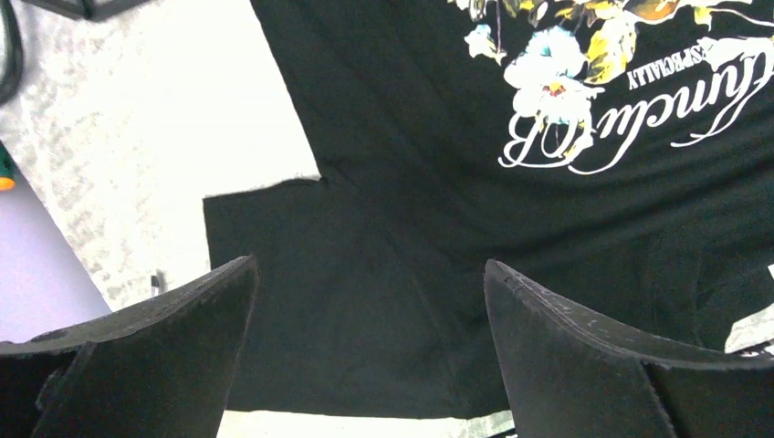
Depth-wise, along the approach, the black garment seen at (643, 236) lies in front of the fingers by 81 millimeters.
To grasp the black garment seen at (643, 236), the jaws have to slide right.
